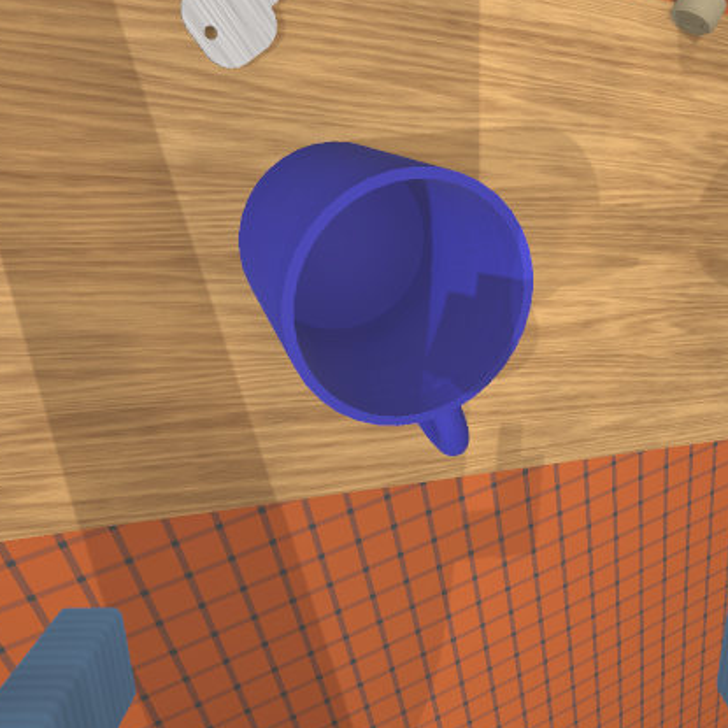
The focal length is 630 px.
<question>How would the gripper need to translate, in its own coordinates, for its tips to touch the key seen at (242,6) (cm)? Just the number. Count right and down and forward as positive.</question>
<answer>[-5.6, -11.4, 14.1]</answer>
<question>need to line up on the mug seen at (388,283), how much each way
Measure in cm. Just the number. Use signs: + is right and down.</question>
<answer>[-1.3, -2.1]</answer>
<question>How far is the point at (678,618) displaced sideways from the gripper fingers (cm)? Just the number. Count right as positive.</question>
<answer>17.2</answer>
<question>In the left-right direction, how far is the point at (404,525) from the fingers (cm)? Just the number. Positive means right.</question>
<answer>-0.8</answer>
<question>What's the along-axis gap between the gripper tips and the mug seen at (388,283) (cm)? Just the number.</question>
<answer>16.7</answer>
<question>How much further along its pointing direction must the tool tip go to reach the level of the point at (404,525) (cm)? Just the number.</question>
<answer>18.7</answer>
